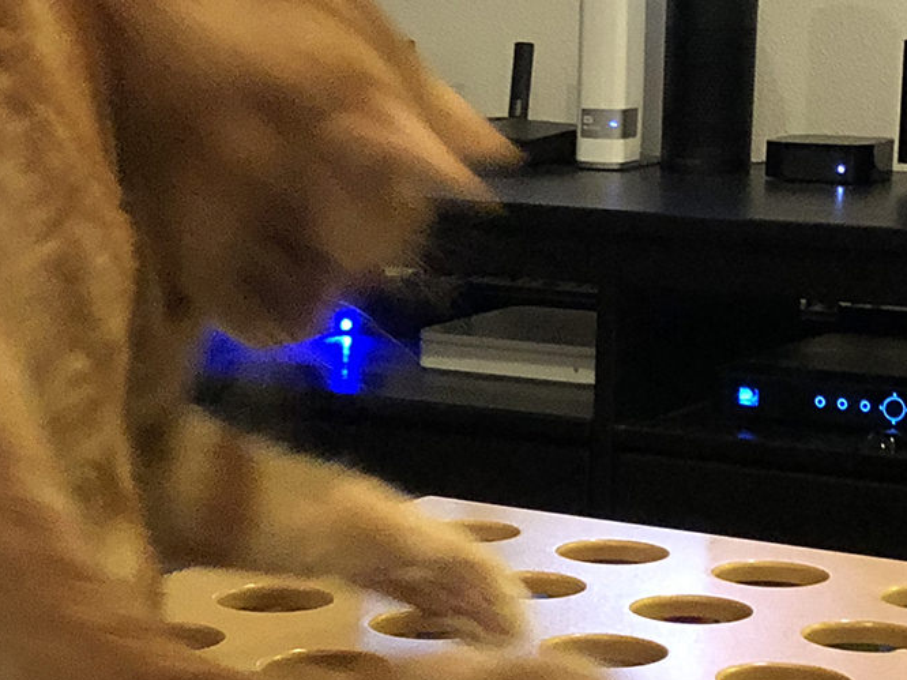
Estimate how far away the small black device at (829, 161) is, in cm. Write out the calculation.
Opposite edges: (765, 157), (893, 164)
Real size ≈ 16.2 cm
Size in pixels = √((893 - 765)² + (164 - 157)²) = 128 px
Focal length ≈ 2010 px
Depth = focal length × real size / size in pixels = 2010 × 16.2 / 128 = 254.4 cm
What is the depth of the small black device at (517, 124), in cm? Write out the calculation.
Opposite edges: (513, 46), (572, 164)
Real size ≈ 18.4 cm
Size in pixels = √((572 - 513)² + (164 - 46)²) = 132 px
Depth = focal length × real size / size in pixels = 2010 × 18.4 / 132 = 280.2 cm
